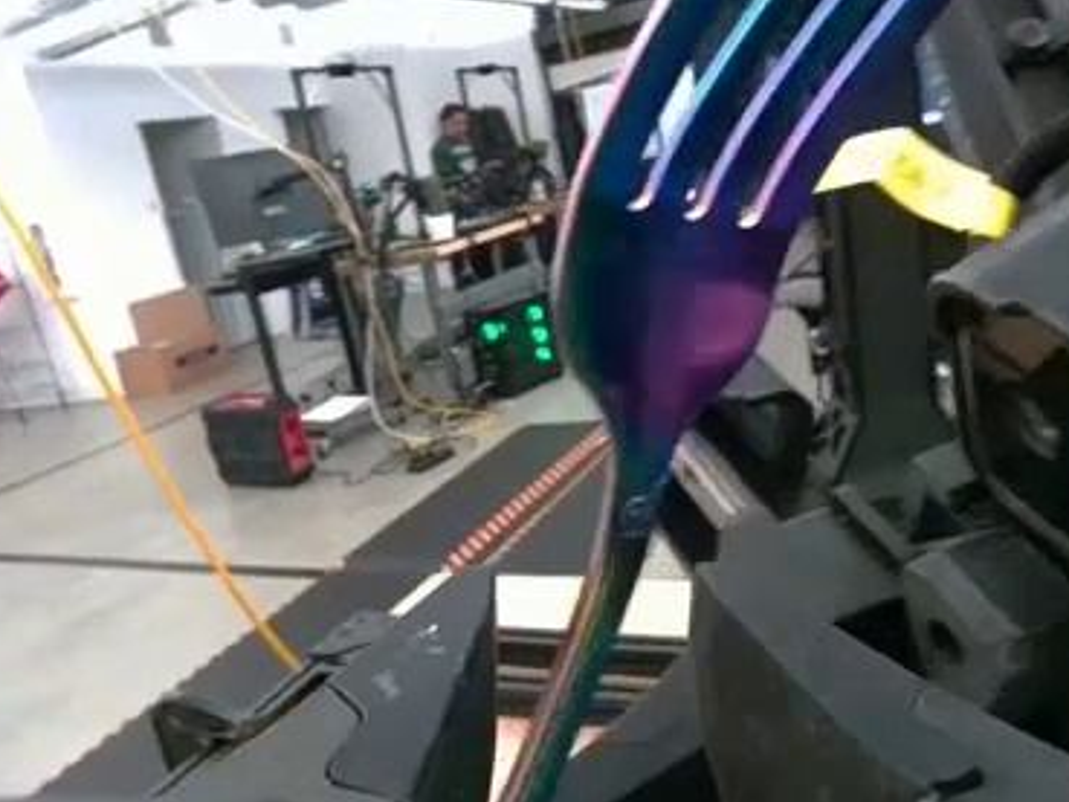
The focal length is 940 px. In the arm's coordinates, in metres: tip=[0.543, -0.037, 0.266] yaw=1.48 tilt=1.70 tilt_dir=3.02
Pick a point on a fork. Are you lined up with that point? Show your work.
Fork: pixel (699, 204)
Spot straight below the gripper: (604, 621)
Error right in the picture ≈ 0.017 m
Error up in the picture ≈ -0.006 m (measured in the arm's xy plane; from this camera angle, the point appears above the landing spot)
Picture right, in the arm's axes = (cos(yaw), sin(yaw)) = (cos(1.48), sin(1.48)) = (0.091, 0.996)
Picture up, in the arm's axes = (-sin(yaw), cos(yaw)) = (-0.996, 0.091)
Move = error right × picture right + error up × picture up = 0.017 × (0.091, 0.996) + (-0.006) × (-0.996, 0.091) = (0.008, 0.016) m
Goal = tip + move = (0.543, -0.037) + (0.008, 0.016) = (0.551, -0.021) m
Distance to move = √(0.008² + 0.016²) = 0.018 m
Lined up (within 0.02 m)? 0.018 < 0.02, so yes
